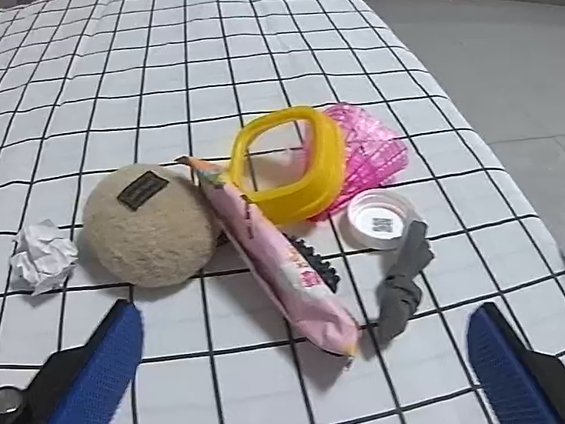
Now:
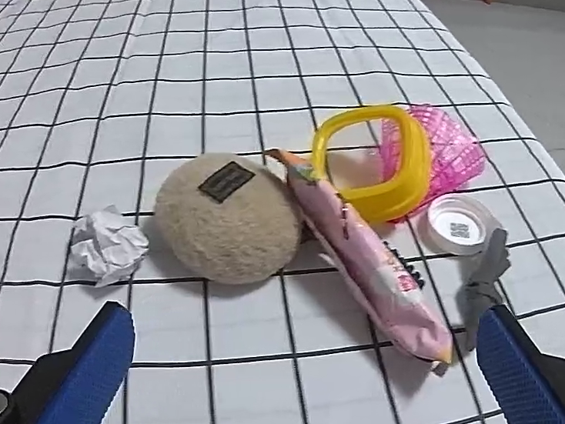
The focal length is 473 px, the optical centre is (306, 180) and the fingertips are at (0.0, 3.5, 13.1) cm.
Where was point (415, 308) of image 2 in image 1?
[318, 303]
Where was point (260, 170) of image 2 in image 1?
[176, 178]
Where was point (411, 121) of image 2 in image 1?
[324, 120]
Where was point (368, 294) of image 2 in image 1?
[276, 291]
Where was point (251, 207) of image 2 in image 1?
[163, 213]
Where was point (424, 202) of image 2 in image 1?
[342, 199]
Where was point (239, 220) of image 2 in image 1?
[151, 226]
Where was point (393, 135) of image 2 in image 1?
[308, 136]
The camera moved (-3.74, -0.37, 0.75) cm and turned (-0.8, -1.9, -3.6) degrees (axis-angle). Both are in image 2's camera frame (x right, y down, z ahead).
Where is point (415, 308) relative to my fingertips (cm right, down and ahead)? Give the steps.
Same point in image 1: (318, 303)
Lens distortion: small
With the camera's turn undone = (318, 303) rotated by (0.8, 1.9, 3.6) degrees = (326, 297)
Parallax in x = 326 - 415 = -89 px
Pixels from centre = 326 - 306 = 20 px
Depth = (focal length · move right - pixels from centre · move ahead) / parallax = (473 · (-3.74) - 20 · 0.75) / (-89) = (-1769.02 - 15) / (-89) = -1784.02 / (-89) = 20.0 cm
Right of the camera ≈ 4.8 cm
Down from the camera ≈ 5.6 cm
Offset = (right, down, depth) - fingertips = (4.8, 5.6, 20.0) - (0.0, 3.5, 13.1) = (4.8, 2.1, 6.9) cm
Would closing now pinch that exact spot? no
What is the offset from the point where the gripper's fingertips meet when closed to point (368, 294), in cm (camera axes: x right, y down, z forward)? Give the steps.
Same point in image 1: (276, 291)
Lens distortion: small
With the camera's turn undone = (276, 291) rotated by (0.8, 1.9, 3.6) degrees = (285, 282)
Parallax in x = 285 - 368 = -83 px
Pixels from centre = 285 - 306 = -21 px
Depth = (focal length · move right - pixels from centre · move ahead) / parallax = (473 · (-3.74) - (-21) · 0.75) / (-83) = (-1769.02 - (-15.75)) / (-83) = -1753.27 / (-83) = 21.1 cm
Right of the camera ≈ 2.9 cm
Down from the camera ≈ 5.2 cm
Offset = (right, down, depth) - fingertips = (2.9, 5.2, 21.1) - (0.0, 3.5, 13.1) = (2.9, 1.7, 8.0) cm
Would closing now pinch that exact spot? no
